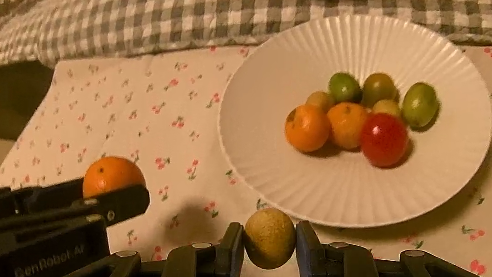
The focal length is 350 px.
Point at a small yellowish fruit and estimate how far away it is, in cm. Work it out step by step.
Location: (270, 238)
Opposite edges: (270, 207), (270, 269)
Apparent size = 269 − 207 = 62 px
True size ≈ 2.4 cm
Distance from the camera = focal length × true size / apparent size = 350 × 2.4 / 62 = 13.5 cm
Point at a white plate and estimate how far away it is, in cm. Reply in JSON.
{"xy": [356, 197], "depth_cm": 22.6}
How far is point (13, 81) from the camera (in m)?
0.598
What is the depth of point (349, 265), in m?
0.085
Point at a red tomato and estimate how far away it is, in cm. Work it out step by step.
Location: (384, 139)
Opposite edges: (381, 168), (389, 114)
Apparent size = √((389 − 381)² + (168 − 114)²) = 55 px
True size ≈ 3.9 cm
Distance from the camera = focal length × true size / apparent size = 350 × 3.9 / 55 = 24.8 cm
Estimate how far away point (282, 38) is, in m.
0.319
